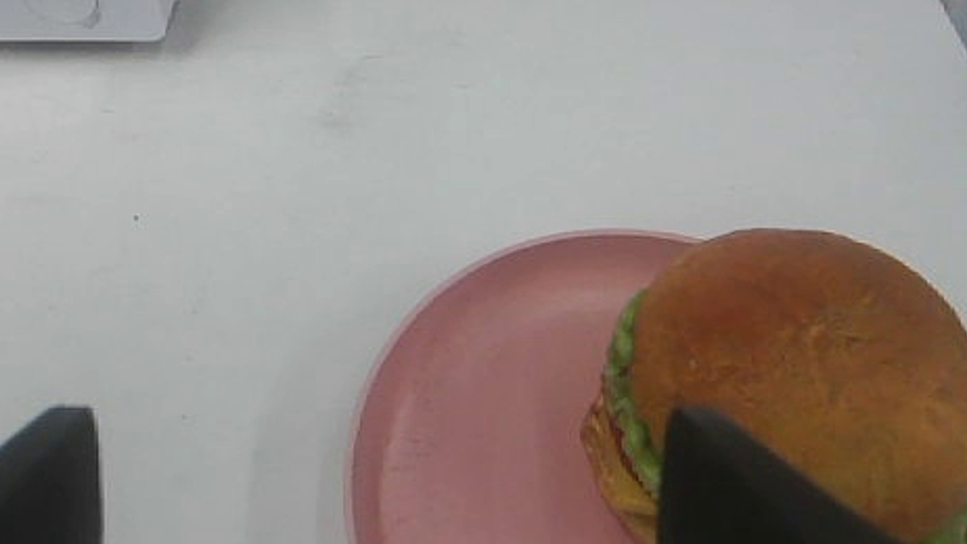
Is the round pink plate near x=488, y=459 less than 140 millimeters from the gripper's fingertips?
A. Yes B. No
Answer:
B
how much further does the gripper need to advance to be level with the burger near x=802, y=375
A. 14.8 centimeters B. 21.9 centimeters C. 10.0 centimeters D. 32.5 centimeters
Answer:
A
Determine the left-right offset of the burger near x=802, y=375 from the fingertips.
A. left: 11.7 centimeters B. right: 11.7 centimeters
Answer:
B
